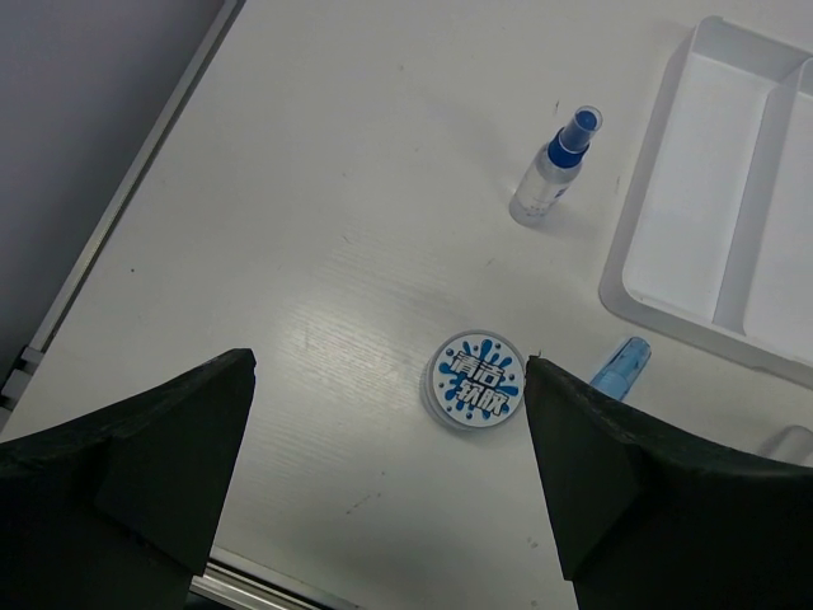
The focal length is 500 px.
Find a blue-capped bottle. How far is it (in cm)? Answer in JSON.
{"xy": [554, 168], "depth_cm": 32.7}
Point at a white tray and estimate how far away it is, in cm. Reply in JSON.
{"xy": [709, 266], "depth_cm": 40.7}
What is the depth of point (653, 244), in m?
0.409
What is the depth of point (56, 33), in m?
0.344
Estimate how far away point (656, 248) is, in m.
0.408
